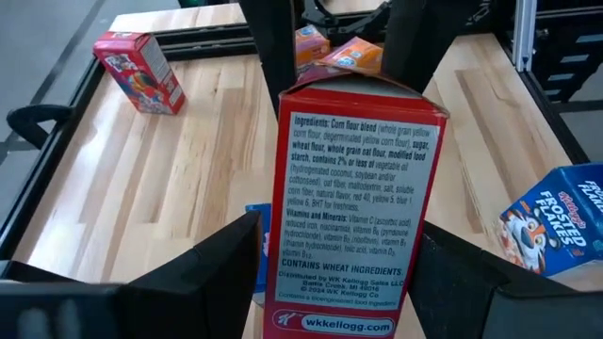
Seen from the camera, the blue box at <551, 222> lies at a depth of 0.267 m.
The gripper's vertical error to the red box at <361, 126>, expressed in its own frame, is 0.041 m up.
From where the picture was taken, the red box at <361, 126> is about 0.073 m away.
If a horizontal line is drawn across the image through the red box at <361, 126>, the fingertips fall below it.
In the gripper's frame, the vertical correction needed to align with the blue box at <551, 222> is 0.078 m down.
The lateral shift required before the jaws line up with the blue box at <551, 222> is 0.209 m right.
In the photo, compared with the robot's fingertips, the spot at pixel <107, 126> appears higher.
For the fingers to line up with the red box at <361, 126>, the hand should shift 0.004 m right.
